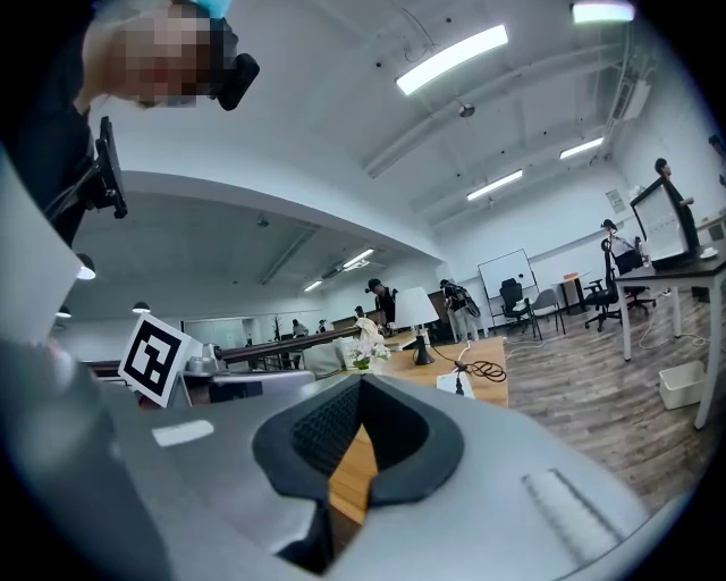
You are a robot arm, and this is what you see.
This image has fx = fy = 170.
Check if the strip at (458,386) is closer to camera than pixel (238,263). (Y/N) Y.
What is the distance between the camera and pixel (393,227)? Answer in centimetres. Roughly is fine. 263 cm.
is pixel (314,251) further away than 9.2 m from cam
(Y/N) N.
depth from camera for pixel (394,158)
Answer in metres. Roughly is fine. 2.29 m.
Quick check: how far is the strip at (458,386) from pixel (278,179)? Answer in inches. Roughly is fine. 74 in.
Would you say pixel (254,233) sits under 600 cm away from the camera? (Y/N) Y.
